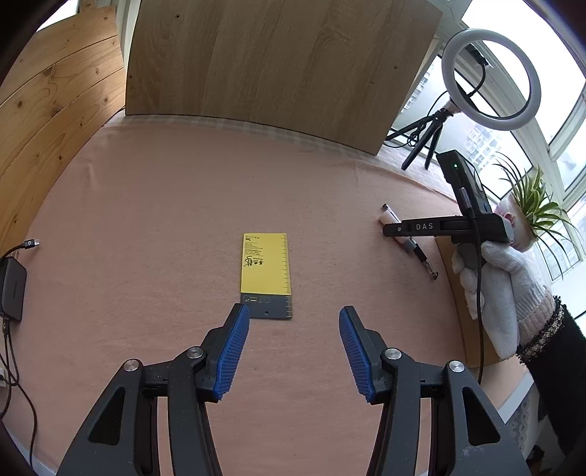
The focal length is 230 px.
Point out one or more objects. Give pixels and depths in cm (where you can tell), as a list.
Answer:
- tube [390,218]: 31.2 cm
- tripod [434,124]: 39.5 cm
- potted plant [530,208]
- wooden board [278,66]: 29.5 cm

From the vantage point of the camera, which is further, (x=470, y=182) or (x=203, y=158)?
(x=203, y=158)

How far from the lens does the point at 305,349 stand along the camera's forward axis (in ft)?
0.652

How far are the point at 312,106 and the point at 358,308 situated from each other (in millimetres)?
359

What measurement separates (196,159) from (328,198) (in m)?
0.200

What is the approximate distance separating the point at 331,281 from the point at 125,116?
486 millimetres

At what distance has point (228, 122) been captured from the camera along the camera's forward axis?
0.356 metres

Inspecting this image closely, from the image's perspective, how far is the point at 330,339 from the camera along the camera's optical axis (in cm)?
21.1

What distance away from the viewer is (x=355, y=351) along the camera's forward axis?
8.5 cm

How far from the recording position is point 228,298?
20.2cm

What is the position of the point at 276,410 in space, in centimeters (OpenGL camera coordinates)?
(-1.5, -14.0, -16.0)

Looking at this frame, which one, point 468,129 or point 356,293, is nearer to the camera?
point 356,293

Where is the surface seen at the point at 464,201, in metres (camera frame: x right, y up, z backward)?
(0.179, 0.051, -0.183)

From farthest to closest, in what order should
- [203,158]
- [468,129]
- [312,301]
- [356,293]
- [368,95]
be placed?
[468,129] > [368,95] > [203,158] > [356,293] > [312,301]

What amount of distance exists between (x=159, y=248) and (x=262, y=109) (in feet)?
1.025

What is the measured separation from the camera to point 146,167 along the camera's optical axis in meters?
0.248

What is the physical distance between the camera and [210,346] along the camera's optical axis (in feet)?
0.265

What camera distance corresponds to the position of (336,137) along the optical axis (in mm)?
418
